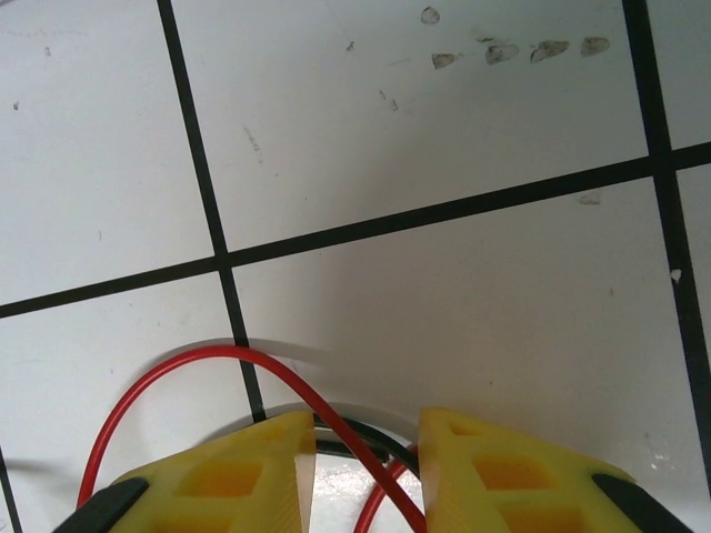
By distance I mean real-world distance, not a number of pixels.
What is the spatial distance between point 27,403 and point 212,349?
74 mm

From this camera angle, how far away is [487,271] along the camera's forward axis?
9.6cm

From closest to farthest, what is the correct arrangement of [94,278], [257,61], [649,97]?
[649,97], [257,61], [94,278]

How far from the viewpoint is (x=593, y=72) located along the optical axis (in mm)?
86

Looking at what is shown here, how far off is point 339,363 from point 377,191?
4.2cm

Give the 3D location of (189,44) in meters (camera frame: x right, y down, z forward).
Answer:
(-0.041, -0.057, 0.109)

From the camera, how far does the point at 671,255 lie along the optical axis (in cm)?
8.6

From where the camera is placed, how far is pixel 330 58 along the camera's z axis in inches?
3.92

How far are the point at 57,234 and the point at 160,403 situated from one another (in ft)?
0.190

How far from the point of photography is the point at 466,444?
0.240ft

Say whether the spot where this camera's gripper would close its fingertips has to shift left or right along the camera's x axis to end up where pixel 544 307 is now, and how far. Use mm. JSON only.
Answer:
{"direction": "right", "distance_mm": 38}

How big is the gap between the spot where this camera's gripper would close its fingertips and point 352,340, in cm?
2.2

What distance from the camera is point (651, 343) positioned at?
0.290ft

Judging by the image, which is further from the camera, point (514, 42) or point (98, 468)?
point (98, 468)

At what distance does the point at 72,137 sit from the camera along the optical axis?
0.399 ft

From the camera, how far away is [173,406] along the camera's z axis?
0.402 feet

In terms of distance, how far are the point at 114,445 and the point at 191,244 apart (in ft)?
0.222

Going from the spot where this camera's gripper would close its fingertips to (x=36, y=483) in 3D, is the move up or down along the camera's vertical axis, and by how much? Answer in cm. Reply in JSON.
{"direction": "down", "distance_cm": 3.5}

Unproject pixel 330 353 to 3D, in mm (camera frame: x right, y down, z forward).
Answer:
(-6, 20, 108)

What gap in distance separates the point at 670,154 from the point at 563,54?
2.8 cm

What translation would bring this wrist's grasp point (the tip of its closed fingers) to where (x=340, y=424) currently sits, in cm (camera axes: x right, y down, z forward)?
(-0.5, 0.1, 0.8)

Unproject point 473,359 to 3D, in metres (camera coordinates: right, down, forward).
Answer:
(0.027, 0.020, 0.098)

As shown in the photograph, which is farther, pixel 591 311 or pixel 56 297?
pixel 56 297

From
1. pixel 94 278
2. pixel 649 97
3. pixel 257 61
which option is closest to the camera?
pixel 649 97

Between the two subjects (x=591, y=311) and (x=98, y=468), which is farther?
(x=98, y=468)

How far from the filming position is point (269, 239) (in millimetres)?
109
